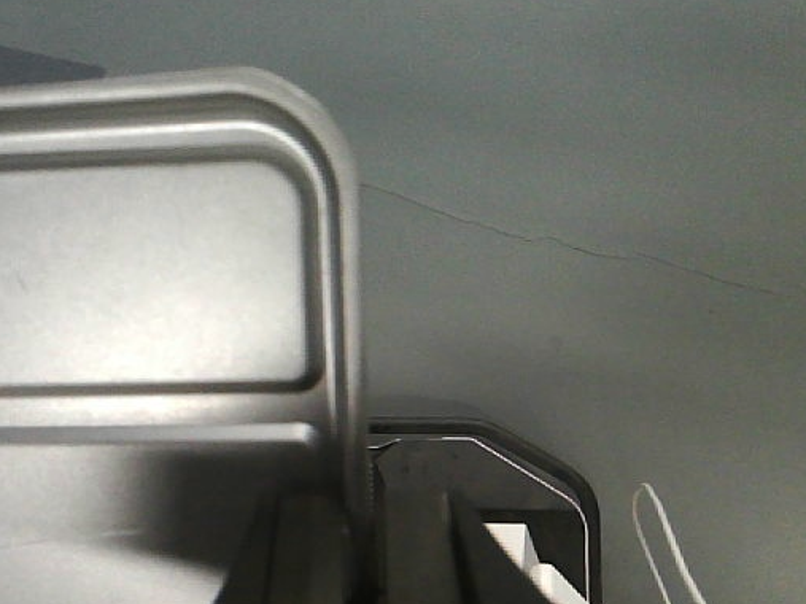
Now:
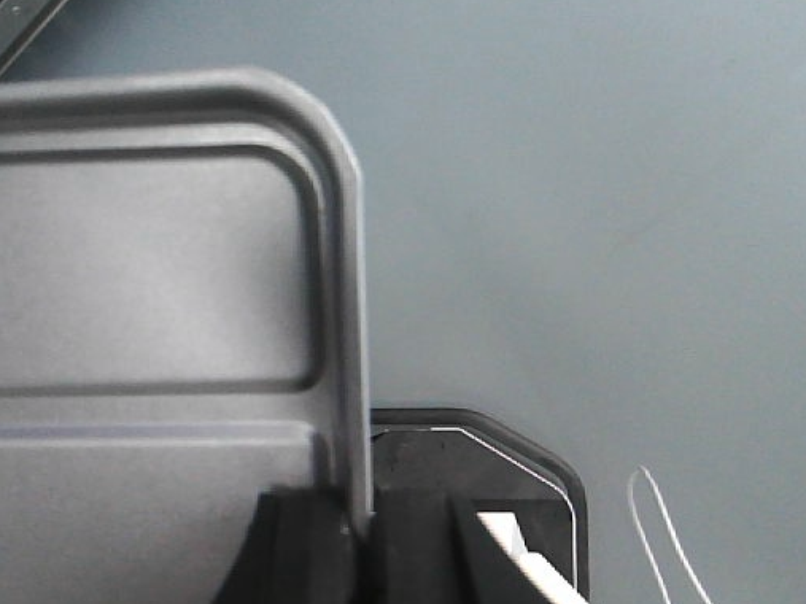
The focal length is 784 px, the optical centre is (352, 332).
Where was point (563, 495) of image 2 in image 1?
[576, 506]
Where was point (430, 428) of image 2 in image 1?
[442, 437]
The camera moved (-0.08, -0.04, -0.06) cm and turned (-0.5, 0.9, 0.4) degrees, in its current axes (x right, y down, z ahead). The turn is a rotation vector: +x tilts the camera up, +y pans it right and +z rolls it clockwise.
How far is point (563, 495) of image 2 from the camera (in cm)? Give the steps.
In image 1: (576, 506)
Lens distortion: small
Without the rotation = (576, 506) rotated by (0.5, -0.9, -0.4) degrees = (564, 497)
Parallax in y = 497 - 495 = 2 px, too small to triangulate
Depth ≈ 90.2 cm
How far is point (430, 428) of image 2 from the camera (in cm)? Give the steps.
In image 1: (442, 437)
Lens distortion: small
Without the rotation = (442, 437) rotated by (0.5, -0.9, -0.4) degrees = (430, 429)
Parallax in y = 429 - 428 = 1 px, too small to triangulate
Depth ≈ 90.6 cm
